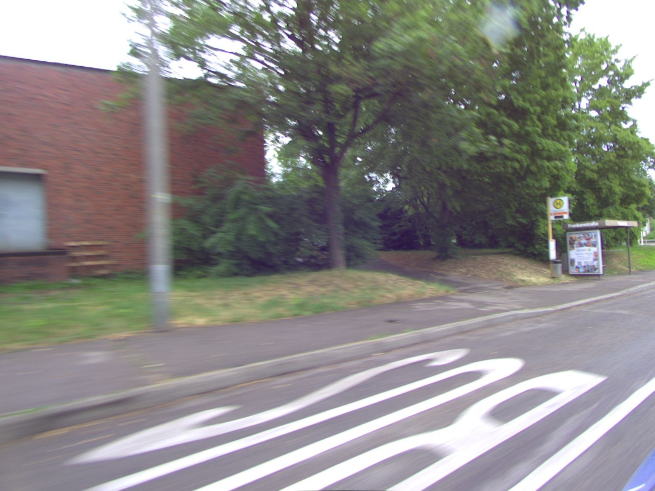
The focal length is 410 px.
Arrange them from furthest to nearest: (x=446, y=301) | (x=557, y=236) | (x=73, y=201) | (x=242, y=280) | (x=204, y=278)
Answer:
1. (x=557, y=236)
2. (x=73, y=201)
3. (x=204, y=278)
4. (x=242, y=280)
5. (x=446, y=301)

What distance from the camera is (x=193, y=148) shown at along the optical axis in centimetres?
1453

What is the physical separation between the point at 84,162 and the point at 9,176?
1842mm

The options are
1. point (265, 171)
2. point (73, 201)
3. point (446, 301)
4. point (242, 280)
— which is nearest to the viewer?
point (446, 301)

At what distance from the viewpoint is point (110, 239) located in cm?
1289

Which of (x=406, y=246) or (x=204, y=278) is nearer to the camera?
(x=204, y=278)

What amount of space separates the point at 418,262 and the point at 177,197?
455 inches

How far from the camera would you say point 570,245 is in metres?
18.0

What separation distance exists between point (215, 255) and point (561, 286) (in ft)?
38.1

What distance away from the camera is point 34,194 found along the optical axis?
12078mm

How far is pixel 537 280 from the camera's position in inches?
612

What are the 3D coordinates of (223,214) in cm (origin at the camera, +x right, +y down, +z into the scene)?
(-317, -91, 1261)

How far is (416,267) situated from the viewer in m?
19.2

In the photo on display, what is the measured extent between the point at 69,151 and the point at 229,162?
458cm

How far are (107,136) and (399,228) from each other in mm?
19201

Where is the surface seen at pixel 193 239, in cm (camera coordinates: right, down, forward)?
(-402, -18, 1242)

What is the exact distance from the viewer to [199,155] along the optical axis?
48.0 feet

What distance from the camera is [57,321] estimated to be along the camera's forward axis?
664 centimetres

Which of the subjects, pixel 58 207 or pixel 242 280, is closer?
pixel 242 280

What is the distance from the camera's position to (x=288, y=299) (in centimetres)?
944

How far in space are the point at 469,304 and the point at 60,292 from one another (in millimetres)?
9683

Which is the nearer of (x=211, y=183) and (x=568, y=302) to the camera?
(x=568, y=302)

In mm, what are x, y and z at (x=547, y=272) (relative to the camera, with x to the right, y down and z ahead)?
(9715, 1138, 17480)
